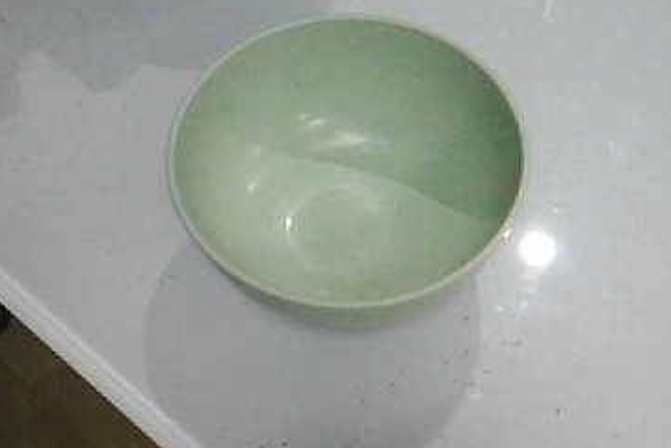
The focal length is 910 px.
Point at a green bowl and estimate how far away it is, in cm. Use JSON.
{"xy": [346, 151], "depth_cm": 39.1}
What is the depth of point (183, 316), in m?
0.377
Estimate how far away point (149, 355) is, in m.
0.369
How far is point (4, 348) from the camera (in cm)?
120.8
